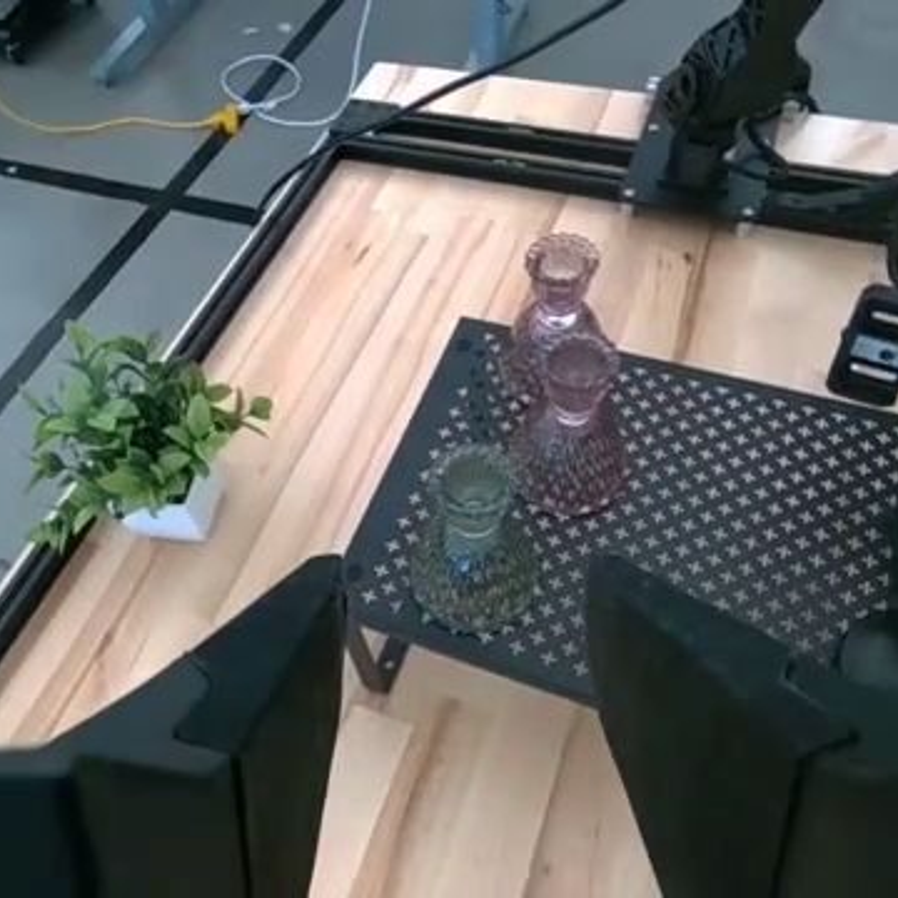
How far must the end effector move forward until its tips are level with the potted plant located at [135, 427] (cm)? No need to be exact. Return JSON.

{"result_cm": 39}

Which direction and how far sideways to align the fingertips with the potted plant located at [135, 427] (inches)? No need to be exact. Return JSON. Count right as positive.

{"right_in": -7}

